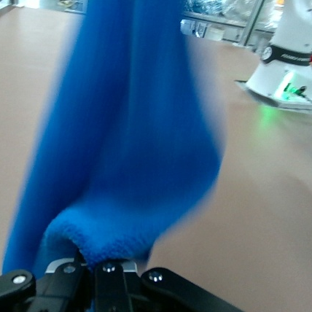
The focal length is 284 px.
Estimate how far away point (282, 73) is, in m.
0.777
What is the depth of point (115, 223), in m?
0.128
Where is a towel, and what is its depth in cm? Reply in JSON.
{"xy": [127, 144], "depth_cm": 12.5}
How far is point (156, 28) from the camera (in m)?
0.110
